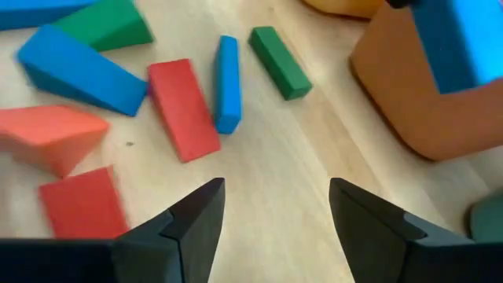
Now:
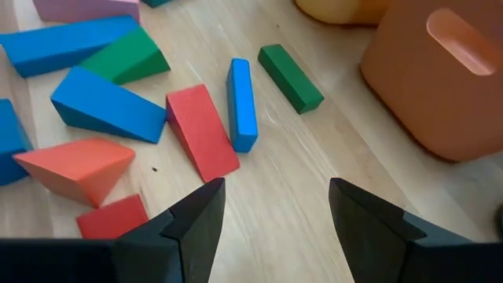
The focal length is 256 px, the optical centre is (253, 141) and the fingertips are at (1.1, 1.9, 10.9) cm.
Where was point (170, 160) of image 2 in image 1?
[148, 136]
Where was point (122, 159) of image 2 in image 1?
[95, 130]
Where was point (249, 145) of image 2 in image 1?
[232, 127]
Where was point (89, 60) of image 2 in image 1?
[65, 21]
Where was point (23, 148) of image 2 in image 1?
out of view
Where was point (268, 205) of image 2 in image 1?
[248, 190]
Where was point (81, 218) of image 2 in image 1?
[44, 188]
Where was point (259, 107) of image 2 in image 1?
[246, 89]
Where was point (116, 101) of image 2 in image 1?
[93, 68]
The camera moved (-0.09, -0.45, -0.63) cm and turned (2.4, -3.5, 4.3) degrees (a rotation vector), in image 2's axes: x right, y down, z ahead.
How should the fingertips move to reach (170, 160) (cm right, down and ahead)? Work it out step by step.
Same point in image 1: (148, 136)
Lens distortion: small
Corrected for the turn = (148, 136) rotated by (-2.4, 3.5, -4.3) degrees = (166, 154)
Shift in y = 154 − 160 = -6 px, too small to triangulate
Estimated depth ≈ 17.2 cm
Right of the camera = (x − centre x) × depth / focal length = (170 − 253) × 17.2 / 256 = -5.6 cm
Down from the camera = (y − centre y) × depth / focal length = (160 − 141) × 17.2 / 256 = 1.3 cm
From the fingertips = (right, down, depth) − fingertips = (-5.6, 1.3, 17.2) − (1.1, 1.9, 10.9) = (-6.7, -0.6, 6.3) cm
Between the fingers? no
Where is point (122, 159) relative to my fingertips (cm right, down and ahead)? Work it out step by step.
Same point in image 1: (95, 130)
Lens distortion: small
Corrected for the turn = (95, 130) rotated by (-2.4, 3.5, -4.3) degrees = (116, 152)
Shift in y = 152 − 159 = -7 px, too small to triangulate
Estimated depth ≈ 15.1 cm
Right of the camera = (x − centre x) × depth / focal length = (122 − 253) × 15.1 / 256 = -7.7 cm
Down from the camera = (y − centre y) × depth / focal length = (159 − 141) × 15.1 / 256 = 1.1 cm
From the fingertips = (right, down, depth) − fingertips = (-7.7, 1.1, 15.1) − (1.1, 1.9, 10.9) = (-8.8, -0.8, 4.2) cm
Between the fingers? no
